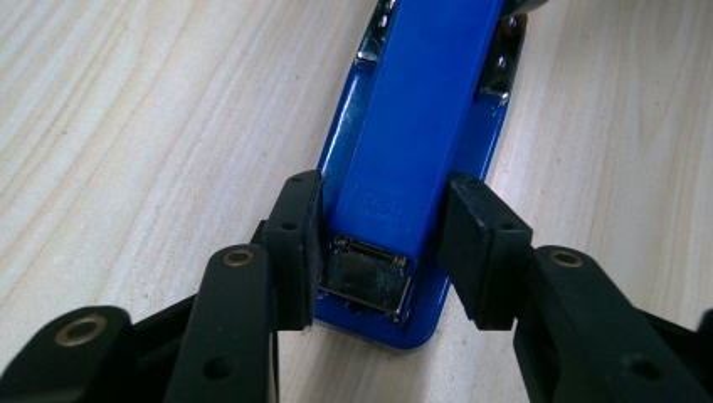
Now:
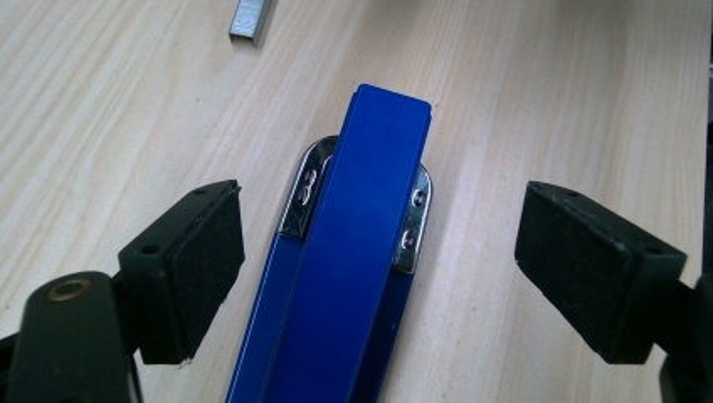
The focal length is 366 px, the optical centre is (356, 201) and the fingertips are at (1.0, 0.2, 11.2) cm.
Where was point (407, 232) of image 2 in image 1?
[502, 58]
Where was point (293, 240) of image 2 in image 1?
[368, 72]
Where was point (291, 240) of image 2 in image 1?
[366, 73]
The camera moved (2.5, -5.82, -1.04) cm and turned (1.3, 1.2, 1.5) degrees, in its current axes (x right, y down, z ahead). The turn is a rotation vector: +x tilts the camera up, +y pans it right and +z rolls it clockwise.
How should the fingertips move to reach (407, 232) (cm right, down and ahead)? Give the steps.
Match in image 1: (502, 58)
Lens distortion: small
Corrected for the turn = (502, 58) rotated by (-1.3, -1.2, -1.5) degrees = (488, 65)
Parallax in y = 65 - 232 = -167 px
Pixels from centre = 65 - 201 = -136 px
Depth = (focal length * move down - pixels from centre * move ahead) / parallax = (366 * (-5.82) - (-136) * (-1.04)) / (-167) = (-2130.12 - 141.44) / (-167) = -2271.56 / (-167) = 13.6 cm
Right of the camera = (x - centre x) * depth / focal length = (407 - 356) * 13.6 / 366 = 1.9 cm
Down from the camera = (y - centre y) * depth / focal length = (232 - 201) * 13.6 / 366 = 1.2 cm
From the fingertips = (right, down, depth) - fingertips = (1.9, 1.2, 13.6) - (1.0, 0.2, 11.2) = (0.9, 1.0, 2.4) cm
Is that point where the fingertips would close? no
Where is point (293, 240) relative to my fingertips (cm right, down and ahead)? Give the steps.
Match in image 1: (368, 72)
Lens distortion: small
Corrected for the turn = (368, 72) rotated by (-1.3, -1.2, -1.5) degrees = (357, 81)
Parallax in y = 81 - 240 = -159 px
Pixels from centre = 81 - 201 = -120 px
Depth = (focal length * move down - pixels from centre * move ahead) / parallax = (366 * (-5.82) - (-120) * (-1.04)) / (-159) = (-2130.12 - 124.8) / (-159) = -2254.92 / (-159) = 14.2 cm
Right of the camera = (x - centre x) * depth / focal length = (293 - 356) * 14.2 / 366 = -2.4 cm
Down from the camera = (y - centre y) * depth / focal length = (240 - 201) * 14.2 / 366 = 1.5 cm
From the fingertips = (right, down, depth) - fingertips = (-2.4, 1.5, 14.2) - (1.0, 0.2, 11.2) = (-3.4, 1.3, 3.0) cm
Is that point where the fingertips would close? no
